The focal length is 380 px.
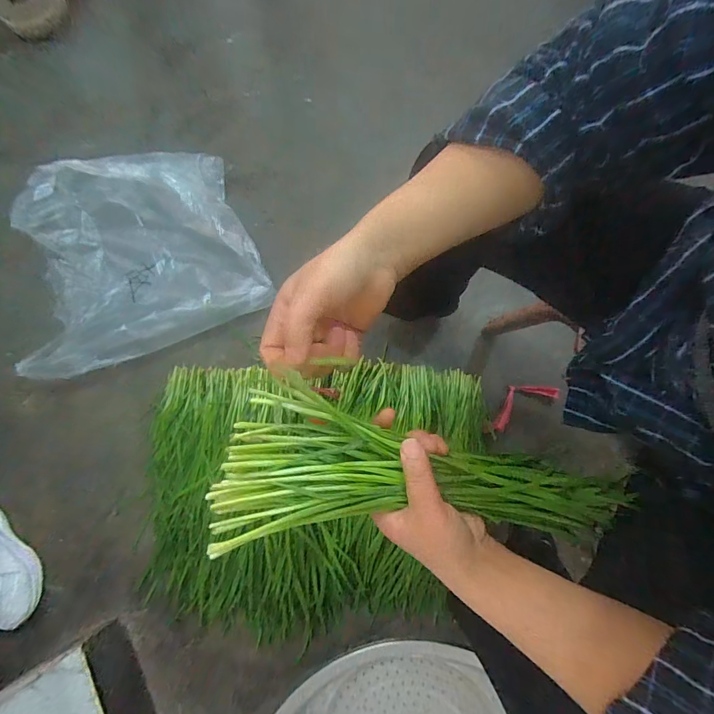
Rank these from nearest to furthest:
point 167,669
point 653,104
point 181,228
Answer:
1. point 653,104
2. point 167,669
3. point 181,228

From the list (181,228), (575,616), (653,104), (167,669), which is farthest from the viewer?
(181,228)

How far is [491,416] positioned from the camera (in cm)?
72.3

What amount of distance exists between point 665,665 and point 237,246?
0.83 m

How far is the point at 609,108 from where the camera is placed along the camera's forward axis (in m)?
0.24

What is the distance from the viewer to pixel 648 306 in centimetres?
33.0

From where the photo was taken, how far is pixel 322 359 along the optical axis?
0.868 feet

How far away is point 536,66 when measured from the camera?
0.870 ft

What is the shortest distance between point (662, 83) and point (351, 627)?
0.81 meters

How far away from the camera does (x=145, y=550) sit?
2.461ft

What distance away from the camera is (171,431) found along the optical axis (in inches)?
28.82

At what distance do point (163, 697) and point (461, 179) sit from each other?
917 millimetres

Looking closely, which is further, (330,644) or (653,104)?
(330,644)

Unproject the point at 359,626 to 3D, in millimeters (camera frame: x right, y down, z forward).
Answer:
(5, 483, 688)

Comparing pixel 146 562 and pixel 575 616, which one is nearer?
pixel 575 616

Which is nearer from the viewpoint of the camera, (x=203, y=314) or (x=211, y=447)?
(x=211, y=447)

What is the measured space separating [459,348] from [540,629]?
2.086ft

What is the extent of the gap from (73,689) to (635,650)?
2.452 ft

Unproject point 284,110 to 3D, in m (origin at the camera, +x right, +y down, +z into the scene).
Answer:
(-0.184, -0.624, 0.973)

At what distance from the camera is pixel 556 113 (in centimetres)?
25.8

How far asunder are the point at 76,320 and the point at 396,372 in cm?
65.6

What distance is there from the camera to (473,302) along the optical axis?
0.80 meters

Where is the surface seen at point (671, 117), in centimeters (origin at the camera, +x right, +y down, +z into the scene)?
(18.0, -13.7, 21.9)
